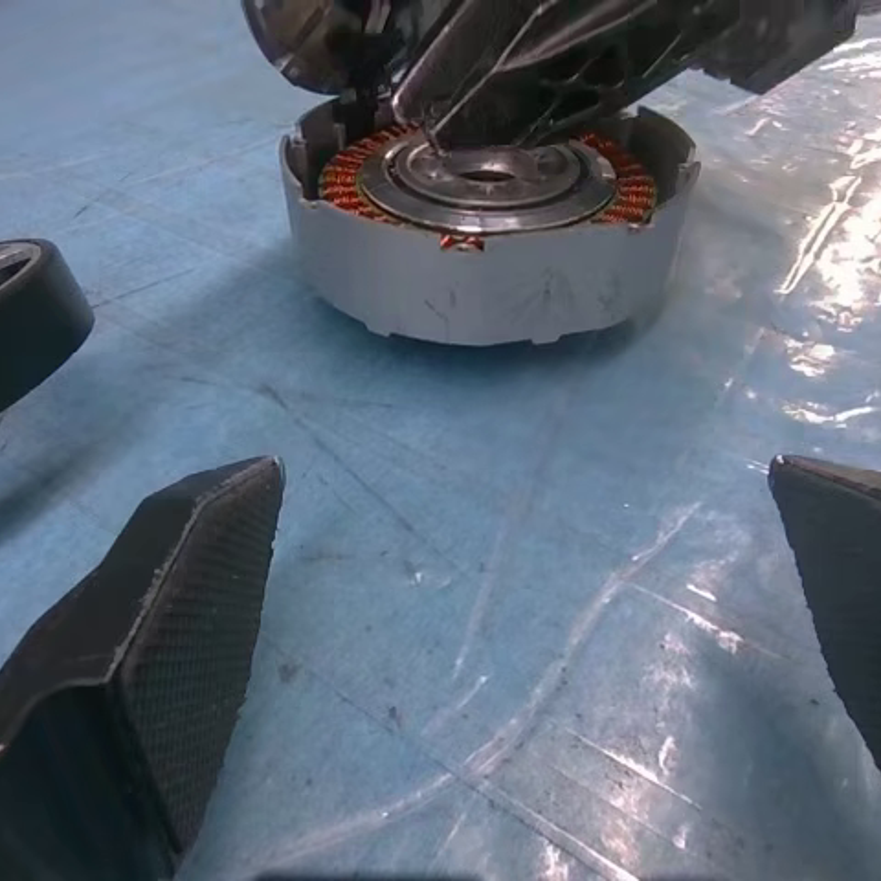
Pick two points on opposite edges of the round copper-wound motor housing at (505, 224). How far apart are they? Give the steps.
Physical size: about 8.1 cm
Edges: (290, 220), (679, 229)
Size in pixels = sqrt((679 - 290)^2 + (229 - 220)^2) = 389 px
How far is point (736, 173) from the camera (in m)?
0.239
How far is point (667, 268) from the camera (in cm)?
15.4
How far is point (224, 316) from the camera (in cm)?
17.3
